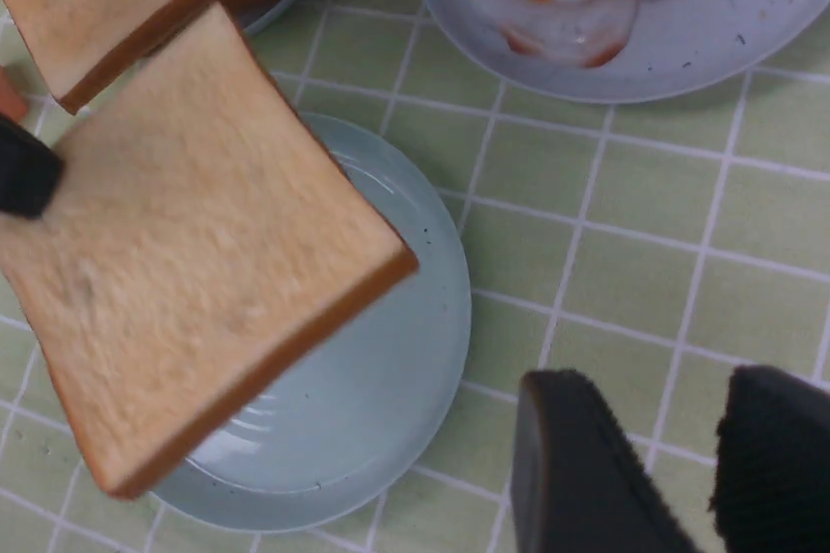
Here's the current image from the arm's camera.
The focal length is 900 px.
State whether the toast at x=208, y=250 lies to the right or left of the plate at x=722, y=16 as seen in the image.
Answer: left
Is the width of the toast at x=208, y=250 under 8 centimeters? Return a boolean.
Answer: false
